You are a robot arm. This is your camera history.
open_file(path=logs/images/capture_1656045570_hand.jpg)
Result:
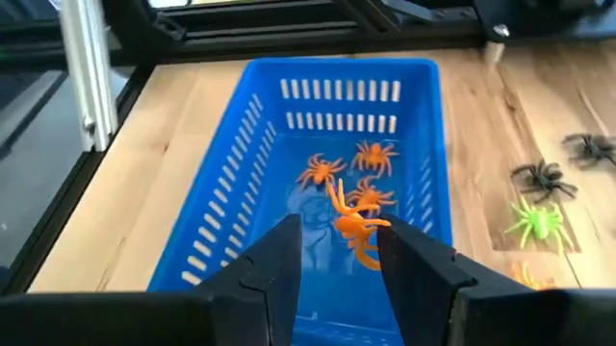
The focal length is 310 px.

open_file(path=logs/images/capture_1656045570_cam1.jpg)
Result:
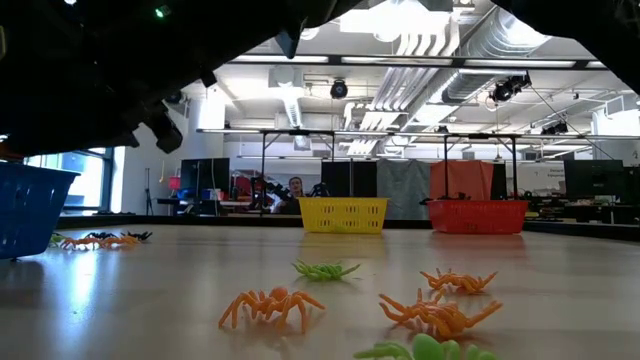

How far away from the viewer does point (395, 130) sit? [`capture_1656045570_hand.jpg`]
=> 8.3 inches.
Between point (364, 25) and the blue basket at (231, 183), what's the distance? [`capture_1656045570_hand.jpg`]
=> 7.1 inches.
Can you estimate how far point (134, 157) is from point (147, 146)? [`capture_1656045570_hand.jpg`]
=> 0.5 inches.
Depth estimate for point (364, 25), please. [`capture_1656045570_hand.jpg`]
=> 10.2 inches.
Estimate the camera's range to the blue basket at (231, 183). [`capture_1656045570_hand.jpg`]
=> 6.7 inches.
